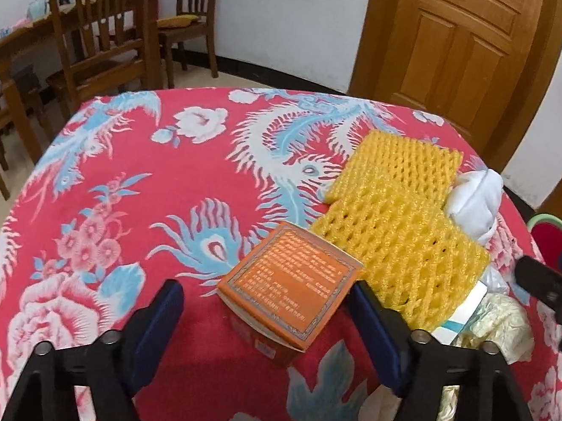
| viewer distance to the white cloth | 12.9 centimeters |
| true width of the orange box | 4.4 centimeters |
| camera depth of the orange box | 10.4 centimeters |
| the orange box at (292, 284) → the red flowered tablecloth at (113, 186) length | 17.0 centimeters |
